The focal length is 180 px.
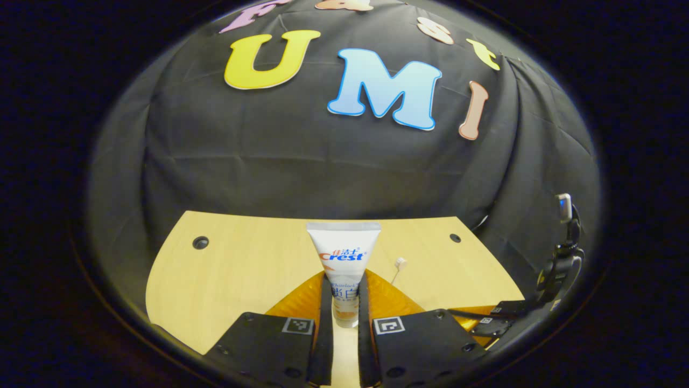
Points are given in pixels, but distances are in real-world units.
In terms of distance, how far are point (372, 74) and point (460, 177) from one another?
0.627 m

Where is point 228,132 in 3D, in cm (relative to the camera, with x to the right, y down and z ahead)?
(-40.0, -25.2, 45.6)

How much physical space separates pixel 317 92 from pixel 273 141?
0.229 m

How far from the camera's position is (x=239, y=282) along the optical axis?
1.009 feet

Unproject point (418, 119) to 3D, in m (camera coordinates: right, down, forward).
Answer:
(0.262, -0.315, 0.515)

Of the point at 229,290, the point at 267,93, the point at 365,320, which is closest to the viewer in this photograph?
the point at 365,320

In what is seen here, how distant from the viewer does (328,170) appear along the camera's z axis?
60.0 centimetres

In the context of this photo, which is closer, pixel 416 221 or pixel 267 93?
pixel 267 93

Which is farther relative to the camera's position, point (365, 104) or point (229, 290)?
point (365, 104)

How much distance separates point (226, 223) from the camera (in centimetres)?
46.8

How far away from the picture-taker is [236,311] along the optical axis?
9.29 inches

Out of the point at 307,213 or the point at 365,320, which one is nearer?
the point at 365,320

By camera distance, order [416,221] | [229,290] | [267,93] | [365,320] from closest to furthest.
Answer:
[365,320] < [229,290] < [267,93] < [416,221]

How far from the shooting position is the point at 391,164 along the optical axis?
0.608 m

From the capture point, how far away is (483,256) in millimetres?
433

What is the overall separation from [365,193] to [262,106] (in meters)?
0.517

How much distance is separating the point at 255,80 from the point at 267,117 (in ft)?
0.558

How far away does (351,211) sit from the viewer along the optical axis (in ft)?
2.324

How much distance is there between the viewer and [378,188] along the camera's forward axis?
661mm

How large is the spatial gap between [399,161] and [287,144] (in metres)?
0.403

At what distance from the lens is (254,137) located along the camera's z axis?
48.3 cm

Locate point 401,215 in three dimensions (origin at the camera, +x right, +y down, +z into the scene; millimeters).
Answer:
(263, 93, 758)

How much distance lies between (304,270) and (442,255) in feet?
1.351
